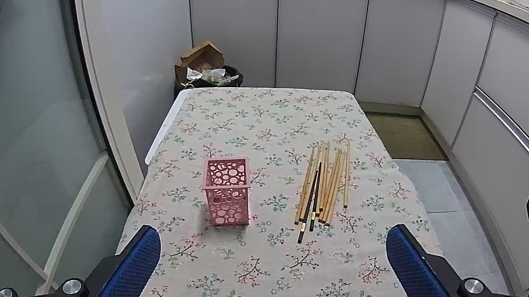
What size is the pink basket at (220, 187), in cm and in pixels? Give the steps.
Actual span ≈ 12.0 cm
Edges: (225, 157), (226, 224)
Apparent span = √((226 − 225)² + (224 − 157)²) = 67 px
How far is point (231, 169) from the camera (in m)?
0.493
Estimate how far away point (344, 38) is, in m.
1.182
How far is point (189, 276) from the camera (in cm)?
39.9
